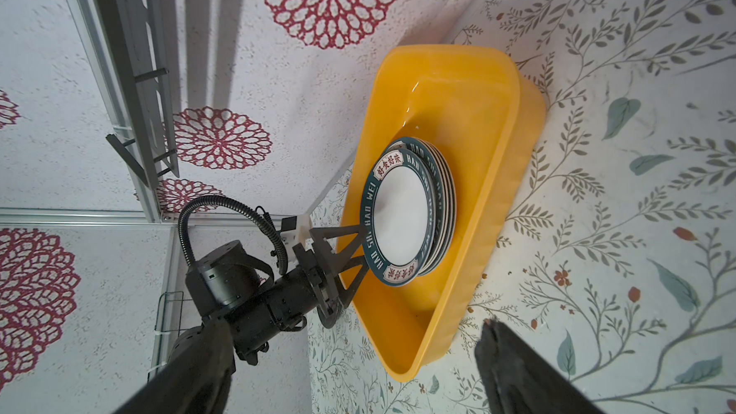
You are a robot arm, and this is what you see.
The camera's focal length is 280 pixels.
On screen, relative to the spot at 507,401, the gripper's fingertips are higher.
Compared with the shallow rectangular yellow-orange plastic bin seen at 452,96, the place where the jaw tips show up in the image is lower.
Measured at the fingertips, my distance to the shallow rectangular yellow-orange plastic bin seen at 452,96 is 335 mm.
